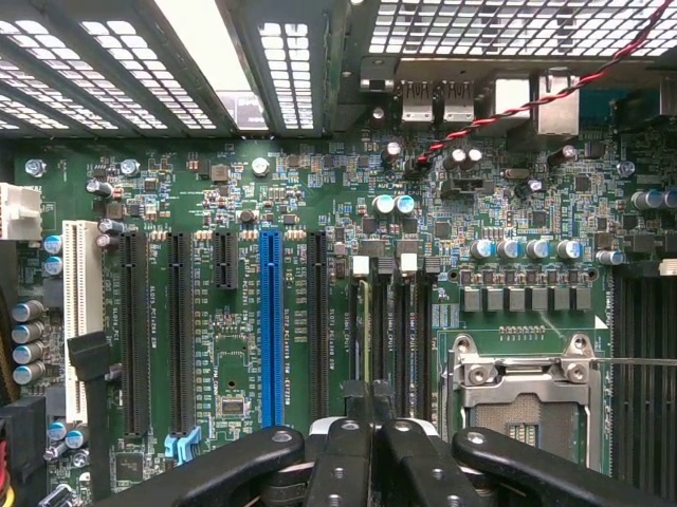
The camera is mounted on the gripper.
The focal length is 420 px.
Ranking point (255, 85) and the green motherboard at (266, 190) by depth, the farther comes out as the green motherboard at (266, 190).
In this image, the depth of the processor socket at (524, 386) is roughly 18.9 cm.
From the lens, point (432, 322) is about 19.3 cm away.
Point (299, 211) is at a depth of 19.0 cm.
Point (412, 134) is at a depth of 18.9 cm.
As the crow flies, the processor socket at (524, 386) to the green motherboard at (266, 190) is 14.8 cm.
